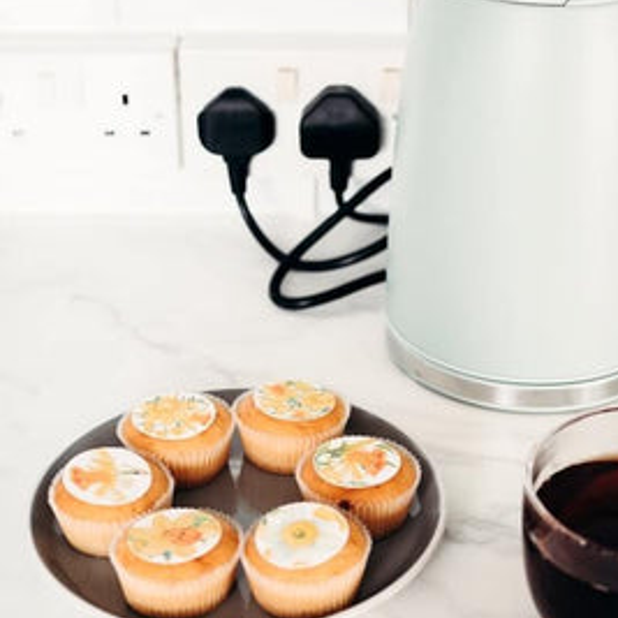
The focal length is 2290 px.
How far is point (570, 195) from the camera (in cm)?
115.3
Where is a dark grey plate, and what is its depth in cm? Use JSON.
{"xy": [244, 505], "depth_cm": 113.5}
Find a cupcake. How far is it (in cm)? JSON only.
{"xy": [177, 561], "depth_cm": 104.1}
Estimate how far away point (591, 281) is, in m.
1.170
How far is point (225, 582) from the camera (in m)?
1.055
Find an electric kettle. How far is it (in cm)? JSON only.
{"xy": [558, 170], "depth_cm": 114.9}
